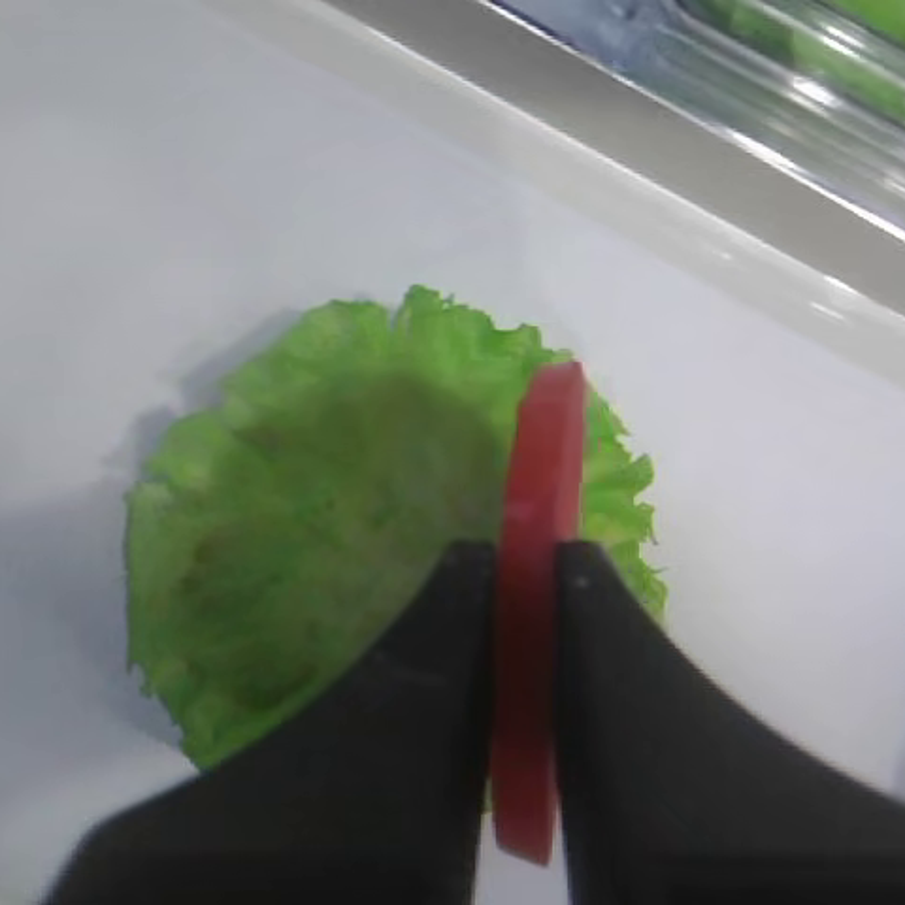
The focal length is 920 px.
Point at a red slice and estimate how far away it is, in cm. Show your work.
Location: (549, 442)
Endpoints: (513, 853), (552, 366)
Span in the image = √((552 − 513)² + (853 − 366)²) = 489 px
Real span ≈ 6.8 cm
Depth = focal length × real span / span in the image = 920 × 6.8 / 489 = 12.8 cm
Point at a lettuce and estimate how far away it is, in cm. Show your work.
Location: (293, 510)
Endpoints: (130, 661), (506, 330)
Span in the image = √((506 − 130)² + (661 − 330)²) = 501 px
Real span ≈ 10.4 cm
Depth = focal length × real span / span in the image = 920 × 10.4 / 501 = 19.1 cm
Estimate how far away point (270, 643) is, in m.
0.19
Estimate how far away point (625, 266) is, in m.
0.24
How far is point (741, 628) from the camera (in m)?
0.24
